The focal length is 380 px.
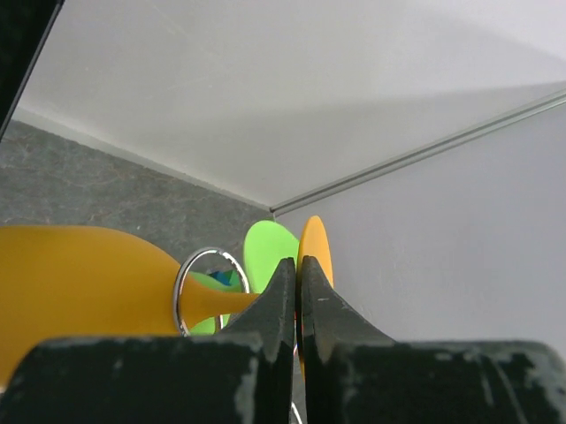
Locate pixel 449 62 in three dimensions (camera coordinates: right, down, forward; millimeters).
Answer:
(309, -278, 686)

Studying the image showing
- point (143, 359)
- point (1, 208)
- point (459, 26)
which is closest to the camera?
point (143, 359)

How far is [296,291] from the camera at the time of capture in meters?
0.109

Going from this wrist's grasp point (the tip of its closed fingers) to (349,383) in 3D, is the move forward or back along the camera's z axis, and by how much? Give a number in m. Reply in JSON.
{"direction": "back", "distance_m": 0.117}

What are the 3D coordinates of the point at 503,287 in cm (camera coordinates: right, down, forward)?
(53.1, 18.2, 88.2)

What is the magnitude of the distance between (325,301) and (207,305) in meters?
0.078

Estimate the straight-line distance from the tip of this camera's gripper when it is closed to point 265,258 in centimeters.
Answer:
10.3

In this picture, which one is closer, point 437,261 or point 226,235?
point 226,235

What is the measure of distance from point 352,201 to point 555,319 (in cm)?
56.8

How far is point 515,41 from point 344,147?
0.401 metres

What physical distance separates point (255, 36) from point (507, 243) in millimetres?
760

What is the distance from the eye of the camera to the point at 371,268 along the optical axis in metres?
1.033

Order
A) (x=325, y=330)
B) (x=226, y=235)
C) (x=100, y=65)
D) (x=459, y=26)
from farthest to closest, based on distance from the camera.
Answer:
(x=226, y=235) → (x=459, y=26) → (x=100, y=65) → (x=325, y=330)

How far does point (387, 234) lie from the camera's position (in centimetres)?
103.0

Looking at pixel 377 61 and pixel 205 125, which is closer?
pixel 377 61

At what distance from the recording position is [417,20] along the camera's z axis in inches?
22.41

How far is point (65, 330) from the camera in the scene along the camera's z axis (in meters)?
0.150

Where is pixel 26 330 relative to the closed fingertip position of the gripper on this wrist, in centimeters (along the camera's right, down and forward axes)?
(-10.5, 2.6, 0.1)

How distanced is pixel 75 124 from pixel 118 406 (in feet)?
2.137

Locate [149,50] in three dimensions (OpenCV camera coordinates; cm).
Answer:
(-17.3, -21.0, 50.7)

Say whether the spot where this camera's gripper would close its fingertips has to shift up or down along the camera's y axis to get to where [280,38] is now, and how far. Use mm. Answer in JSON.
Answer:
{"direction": "up", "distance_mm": 264}

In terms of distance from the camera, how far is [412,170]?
1.028 m

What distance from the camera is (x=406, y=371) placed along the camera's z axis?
0.103 ft

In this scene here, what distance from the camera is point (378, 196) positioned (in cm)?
105.9

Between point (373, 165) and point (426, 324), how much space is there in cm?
44.4

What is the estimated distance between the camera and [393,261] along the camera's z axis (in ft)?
3.320

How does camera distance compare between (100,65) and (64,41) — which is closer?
(64,41)
